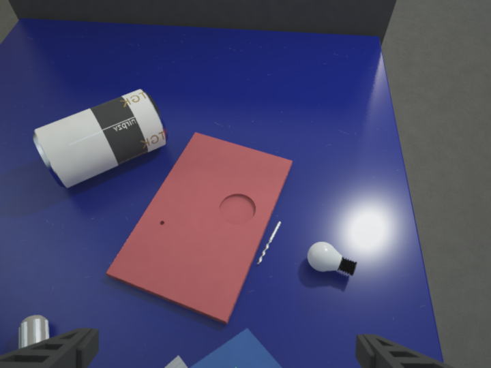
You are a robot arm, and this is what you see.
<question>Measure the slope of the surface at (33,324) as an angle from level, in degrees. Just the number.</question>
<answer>7</answer>
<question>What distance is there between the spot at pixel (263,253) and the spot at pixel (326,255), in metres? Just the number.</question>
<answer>0.06</answer>
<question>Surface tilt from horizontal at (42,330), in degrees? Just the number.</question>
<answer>68</answer>
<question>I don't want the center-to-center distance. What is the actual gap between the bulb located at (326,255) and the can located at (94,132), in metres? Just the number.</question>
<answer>0.19</answer>
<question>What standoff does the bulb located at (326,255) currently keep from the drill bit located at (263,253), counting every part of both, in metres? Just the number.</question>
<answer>0.04</answer>
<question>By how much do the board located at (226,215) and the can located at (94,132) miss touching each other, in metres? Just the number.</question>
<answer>0.02</answer>
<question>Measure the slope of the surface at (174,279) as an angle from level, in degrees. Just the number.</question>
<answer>0</answer>
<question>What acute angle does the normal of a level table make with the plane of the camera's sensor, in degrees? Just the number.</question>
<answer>54</answer>
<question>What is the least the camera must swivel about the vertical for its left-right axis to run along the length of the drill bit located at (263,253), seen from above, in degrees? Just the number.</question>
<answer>63</answer>
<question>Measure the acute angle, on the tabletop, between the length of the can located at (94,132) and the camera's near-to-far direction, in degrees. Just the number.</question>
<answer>58</answer>
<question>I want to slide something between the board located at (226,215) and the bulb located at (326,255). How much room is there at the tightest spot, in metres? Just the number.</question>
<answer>0.05</answer>
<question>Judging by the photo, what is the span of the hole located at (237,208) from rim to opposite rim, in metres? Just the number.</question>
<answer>0.04</answer>
